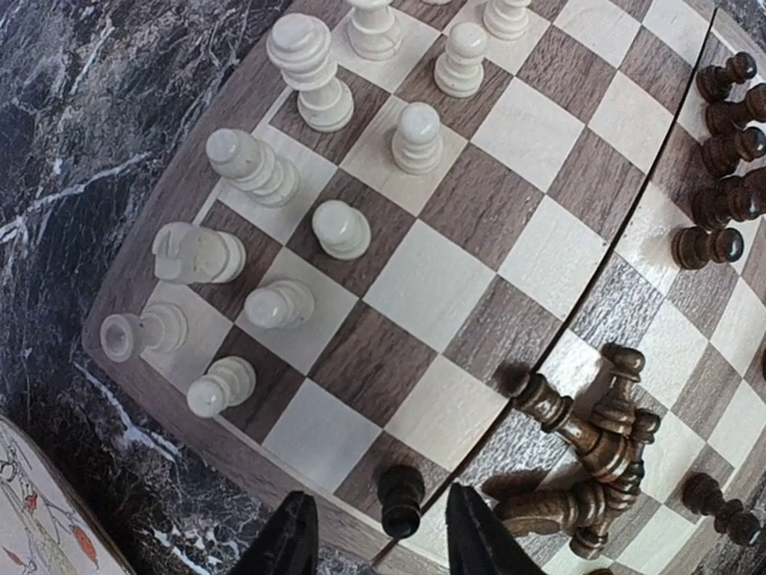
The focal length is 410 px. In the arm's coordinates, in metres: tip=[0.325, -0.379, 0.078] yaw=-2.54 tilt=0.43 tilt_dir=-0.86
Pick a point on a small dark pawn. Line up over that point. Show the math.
Small dark pawn: at (698, 248)
Where the gripper would land: (387, 454)
Gap right in the picture ≈ 0.106 m
Gap up in the picture ≈ 0.066 m
Picture right, in the arm's axes = (cos(yaw), sin(yaw)) = (cos(-2.54), sin(-2.54)) = (-0.824, -0.566)
Picture up, in the arm's axes = (-sin(yaw), cos(yaw)) = (0.566, -0.824)
Move = gap right * picture right + gap up * picture up = 0.106 * (-0.824, -0.566) + 0.066 * (0.566, -0.824) = (-0.050, -0.114) m
New position = tip + move = (0.325, -0.379) + (-0.050, -0.114) = (0.275, -0.493) m
Length of the move = sqrt((-0.050)^2 + (-0.114)^2) = 0.124 m
Lined up to begin with (within 0.02 m)? 0.124 >= 0.02, so no
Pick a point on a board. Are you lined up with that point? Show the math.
Board: at (469, 286)
Where the gripper would land: (387, 454)
Gap right in the picture ≈ 0.027 m
Gap up in the picture ≈ 0.055 m
Picture right, in the arm's axes = (cos(yaw), sin(yaw)) = (cos(-2.54), sin(-2.54)) = (-0.824, -0.566)
Picture up, in the arm's axes = (-sin(yaw), cos(yaw)) = (0.566, -0.824)
Move = gap right * picture right + gap up * picture up = 0.027 * (-0.824, -0.566) + 0.055 * (0.566, -0.824) = (0.009, -0.061) m
New position = tip + move = (0.325, -0.379) + (0.009, -0.061) = (0.334, -0.440) m
Length of the move = sqrt(0.009^2 + (-0.061)^2) = 0.062 m
Lined up (within 0.02 m)? 0.062 >= 0.02, so no
